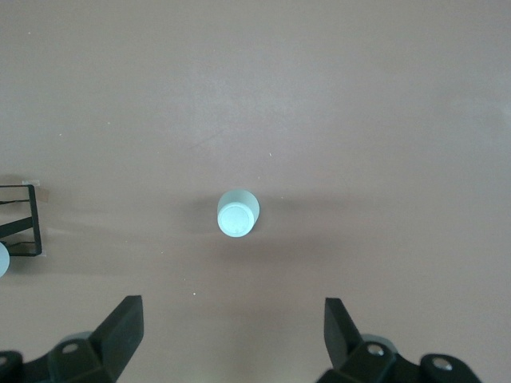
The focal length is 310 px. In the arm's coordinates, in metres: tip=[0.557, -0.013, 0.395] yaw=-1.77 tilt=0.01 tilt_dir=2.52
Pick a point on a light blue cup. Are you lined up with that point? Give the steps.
Light blue cup: pixel (238, 205)
Where the gripper would land: (249, 205)
Gap right in the image: about -0.016 m
Gap up in the image: about 0.003 m
Image right, in the arm's axes = (cos(yaw), sin(yaw)) = (cos(-1.77), sin(-1.77)) = (-0.198, -0.980)
Image up, in the arm's axes = (-sin(yaw), cos(yaw)) = (0.980, -0.198)
Move = gap right * image right + gap up * image up = -0.016 * (-0.198, -0.980) + 0.003 * (0.980, -0.198) = (0.006, 0.015) m
New position = tip + move = (0.557, -0.013) + (0.006, 0.015) = (0.563, 0.002) m
Distance to move = sqrt(0.006^2 + 0.015^2) = 0.016 m
Lined up (within 0.02 m)? 0.016 < 0.02, so yes
